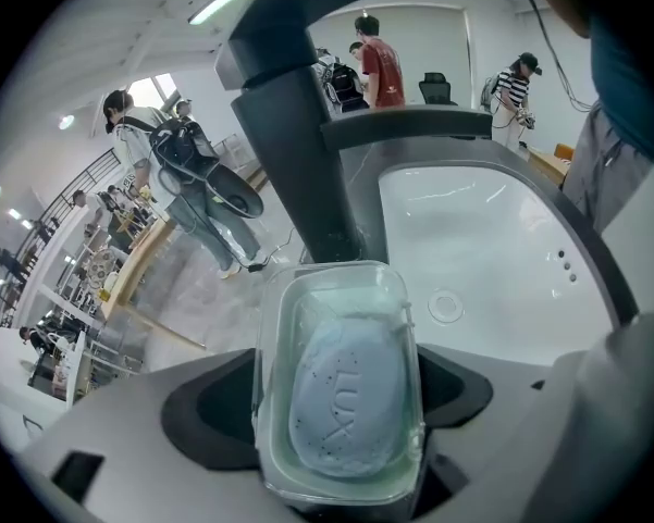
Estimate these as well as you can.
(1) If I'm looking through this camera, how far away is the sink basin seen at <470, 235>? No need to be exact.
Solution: about 0.3 m
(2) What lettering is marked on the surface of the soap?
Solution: The word "LUX".
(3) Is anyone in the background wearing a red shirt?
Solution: Yes, a person in the background is wearing a red shirt.
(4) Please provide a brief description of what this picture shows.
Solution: A wide-angle view shows a gripper at a bar of soap in a clear plastic container beside a white basin, with several people standing in a large room behind it.
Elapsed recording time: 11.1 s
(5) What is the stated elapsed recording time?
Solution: 11.1 seconds
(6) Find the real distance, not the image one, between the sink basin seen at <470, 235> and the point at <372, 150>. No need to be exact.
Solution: about 0.3 m
